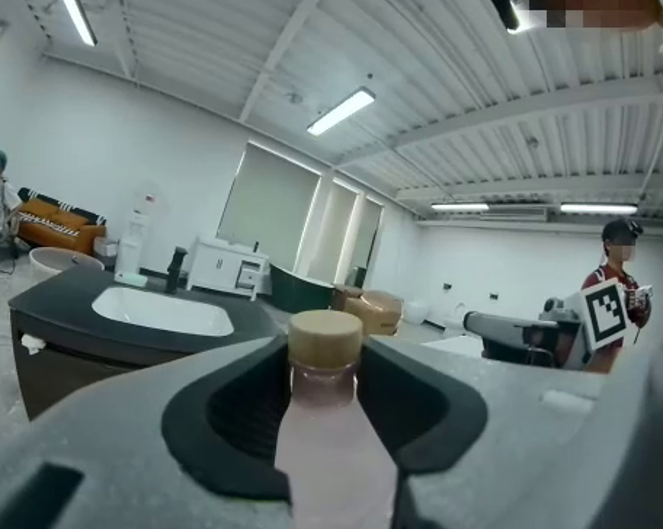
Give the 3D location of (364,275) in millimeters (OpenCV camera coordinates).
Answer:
(792, 272, 5326)

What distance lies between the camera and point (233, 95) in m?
2.425

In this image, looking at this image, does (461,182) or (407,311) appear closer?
(461,182)

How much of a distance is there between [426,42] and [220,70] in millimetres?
2416

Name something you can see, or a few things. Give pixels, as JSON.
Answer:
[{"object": "pale pink bottle", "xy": [327, 446]}, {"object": "sink counter", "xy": [76, 314]}]

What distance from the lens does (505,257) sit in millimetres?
4138

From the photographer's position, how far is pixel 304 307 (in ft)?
11.989

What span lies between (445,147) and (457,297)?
11.888ft

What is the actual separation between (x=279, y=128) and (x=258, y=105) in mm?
586

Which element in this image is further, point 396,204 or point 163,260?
point 396,204

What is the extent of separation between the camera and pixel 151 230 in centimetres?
268.7

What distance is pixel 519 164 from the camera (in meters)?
2.382

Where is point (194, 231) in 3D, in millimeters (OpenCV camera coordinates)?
(-2154, -465, 3064)

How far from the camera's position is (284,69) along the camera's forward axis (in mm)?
1820

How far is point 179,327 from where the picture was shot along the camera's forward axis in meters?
0.756

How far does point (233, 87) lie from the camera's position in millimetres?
2256

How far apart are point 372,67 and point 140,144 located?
131.59 inches

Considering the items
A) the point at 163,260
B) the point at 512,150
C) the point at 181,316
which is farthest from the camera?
the point at 163,260
